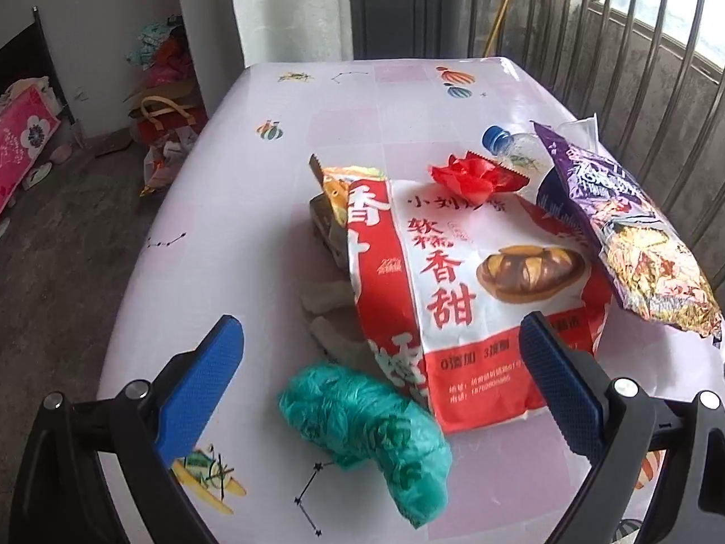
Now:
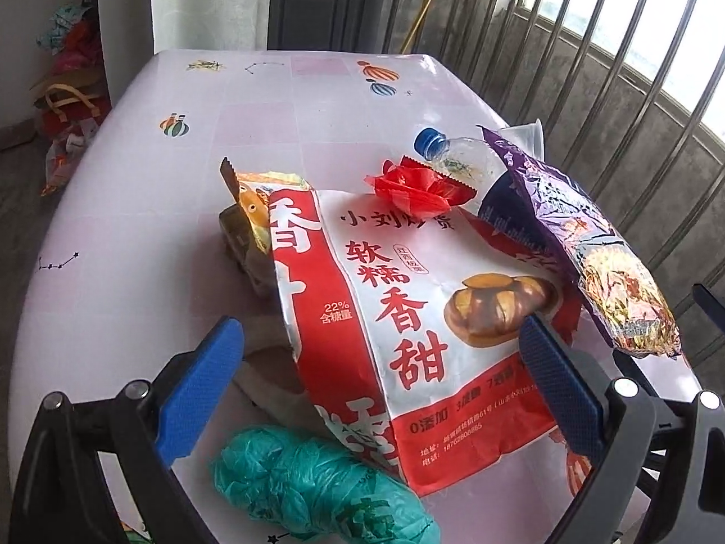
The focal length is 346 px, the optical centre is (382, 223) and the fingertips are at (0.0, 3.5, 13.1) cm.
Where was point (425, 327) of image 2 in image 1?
[459, 280]
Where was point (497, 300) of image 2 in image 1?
[525, 264]
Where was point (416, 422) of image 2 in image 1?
[446, 359]
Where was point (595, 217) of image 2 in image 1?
[636, 200]
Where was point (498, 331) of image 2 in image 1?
[523, 289]
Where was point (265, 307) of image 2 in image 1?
[342, 274]
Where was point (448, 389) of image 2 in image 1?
[475, 334]
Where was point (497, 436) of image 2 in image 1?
[523, 391]
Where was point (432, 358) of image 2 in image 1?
[462, 305]
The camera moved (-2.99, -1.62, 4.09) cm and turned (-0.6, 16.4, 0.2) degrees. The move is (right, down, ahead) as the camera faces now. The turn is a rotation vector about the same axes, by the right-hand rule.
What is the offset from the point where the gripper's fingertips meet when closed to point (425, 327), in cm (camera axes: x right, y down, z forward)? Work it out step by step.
Same point in image 1: (459, 280)
Lens distortion: small
With the camera's turn undone = (459, 280) rotated by (0.6, -16.4, -0.2) degrees = (359, 275)
Shift in x = 359 − 425 = -66 px
Pixels from centre = 359 − 382 = -23 px
Depth = (focal length × move right − pixels from centre × move ahead) / shift = (346 × (-2.99) − (-23) × 4.09) / (-66) = (-1034.54 − (-94.07)) / (-66) = -940.47 / (-66) = 14.2 cm
Right of the camera = (x − centre x) × depth / focal length = (425 − 382) × 14.2 / 346 = 1.8 cm
Down from the camera = (y − centre y) × depth / focal length = (327 − 223) × 14.2 / 346 = 4.3 cm
Offset = (right, down, depth) − fingertips = (1.8, 4.3, 14.2) − (0.0, 3.5, 13.1) = (1.8, 0.8, 1.1) cm
Between the fingers? maybe
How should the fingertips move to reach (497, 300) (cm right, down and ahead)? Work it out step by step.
Same point in image 1: (525, 264)
Lens distortion: small
With the camera's turn undone = (525, 264) rotated by (0.6, -16.4, -0.2) degrees = (419, 257)
Shift in x = 419 − 497 = -78 px
Pixels from centre = 419 − 382 = 37 px
Depth = (focal length × move right − pixels from centre × move ahead) / shift = (346 × (-2.99) − 37 × 4.09) / (-78) = (-1034.54 − 151.33) / (-78) = -1185.87 / (-78) = 15.2 cm
Right of the camera ≈ 5.3 cm
Down from the camera ≈ 3.5 cm
Offset = (right, down, depth) − fingertips = (5.3, 3.5, 15.2) − (0.0, 3.5, 13.1) = (5.3, 0.0, 2.1) cm
Between the fingers? no
